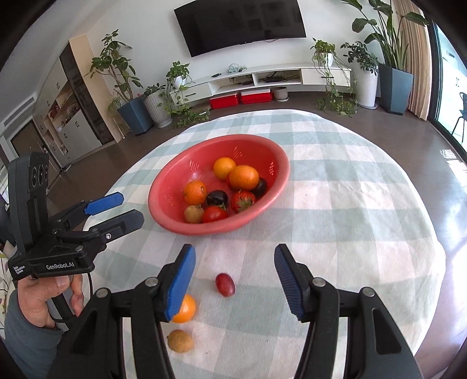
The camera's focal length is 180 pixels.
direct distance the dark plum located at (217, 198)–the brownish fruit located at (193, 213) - 40 millimeters
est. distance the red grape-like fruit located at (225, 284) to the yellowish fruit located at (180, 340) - 78 millimeters
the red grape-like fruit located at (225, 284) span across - 20 millimeters
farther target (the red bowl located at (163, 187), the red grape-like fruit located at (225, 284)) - The red bowl
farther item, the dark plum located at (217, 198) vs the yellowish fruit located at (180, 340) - The dark plum
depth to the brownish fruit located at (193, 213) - 231 millimeters
